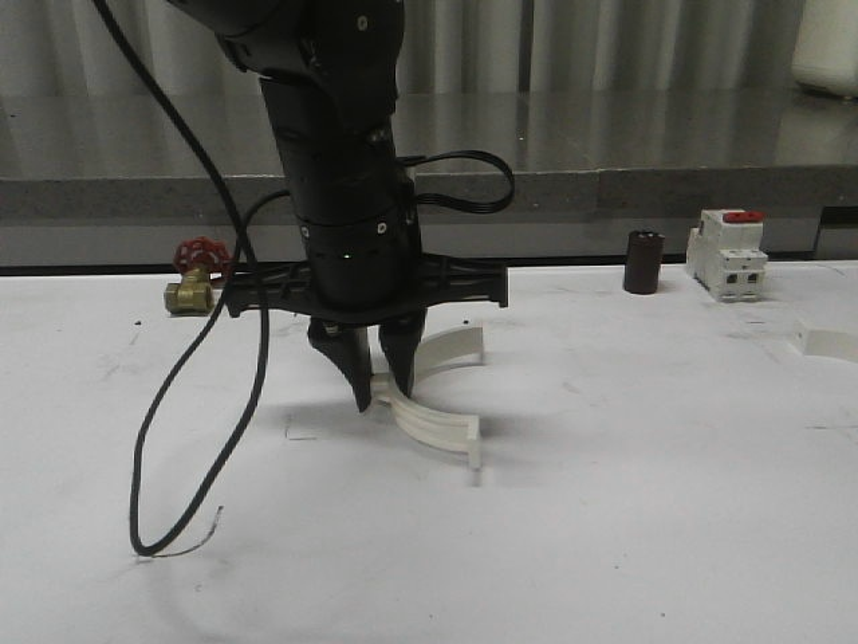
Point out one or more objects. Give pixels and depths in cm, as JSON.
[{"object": "white object on countertop", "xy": [826, 57], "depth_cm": 101.3}]
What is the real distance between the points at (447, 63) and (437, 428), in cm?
96.6
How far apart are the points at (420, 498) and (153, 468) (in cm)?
15.7
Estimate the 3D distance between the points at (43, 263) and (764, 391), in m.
0.659
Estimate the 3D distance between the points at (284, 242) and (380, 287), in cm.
33.5
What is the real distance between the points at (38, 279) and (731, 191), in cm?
67.2
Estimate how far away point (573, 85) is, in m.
1.279
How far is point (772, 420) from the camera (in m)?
0.413
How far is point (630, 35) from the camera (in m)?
1.257
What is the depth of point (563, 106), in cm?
127.8
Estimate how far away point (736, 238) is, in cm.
56.3
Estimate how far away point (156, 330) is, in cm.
54.5
